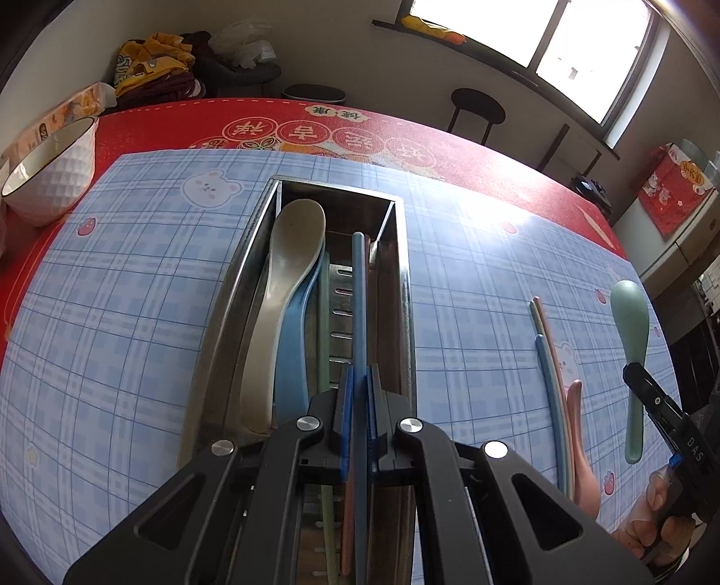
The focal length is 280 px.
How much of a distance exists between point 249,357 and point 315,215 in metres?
0.101

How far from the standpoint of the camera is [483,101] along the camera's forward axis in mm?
824

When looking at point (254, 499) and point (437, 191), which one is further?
point (437, 191)

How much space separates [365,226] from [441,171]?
0.190 m

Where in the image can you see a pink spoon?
[580,450]

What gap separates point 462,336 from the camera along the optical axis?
187 mm

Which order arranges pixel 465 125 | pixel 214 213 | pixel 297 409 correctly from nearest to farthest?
pixel 297 409 → pixel 214 213 → pixel 465 125

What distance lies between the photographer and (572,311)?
23.7 centimetres

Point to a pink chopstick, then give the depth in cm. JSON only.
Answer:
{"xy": [545, 324], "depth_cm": 20.6}

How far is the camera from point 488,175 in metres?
0.358

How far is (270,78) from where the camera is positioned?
0.680m

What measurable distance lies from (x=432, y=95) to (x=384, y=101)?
204mm

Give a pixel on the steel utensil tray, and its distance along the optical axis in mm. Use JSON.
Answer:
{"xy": [402, 288], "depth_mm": 146}

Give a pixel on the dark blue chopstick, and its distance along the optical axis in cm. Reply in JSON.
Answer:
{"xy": [358, 306], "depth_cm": 13.0}

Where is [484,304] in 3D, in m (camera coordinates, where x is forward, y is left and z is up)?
(0.209, -0.103, -0.004)

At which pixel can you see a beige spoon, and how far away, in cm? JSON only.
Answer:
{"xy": [288, 279], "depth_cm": 15.7}

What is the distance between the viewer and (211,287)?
16.3 centimetres

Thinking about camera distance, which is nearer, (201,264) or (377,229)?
(201,264)

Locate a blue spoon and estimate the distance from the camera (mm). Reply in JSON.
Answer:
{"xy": [293, 360], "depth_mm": 130}

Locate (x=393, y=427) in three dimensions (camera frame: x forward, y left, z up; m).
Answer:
(0.081, -0.011, -0.040)

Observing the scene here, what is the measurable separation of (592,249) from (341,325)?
46.6cm

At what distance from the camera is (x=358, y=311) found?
0.424ft

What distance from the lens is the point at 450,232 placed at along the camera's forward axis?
0.249 m
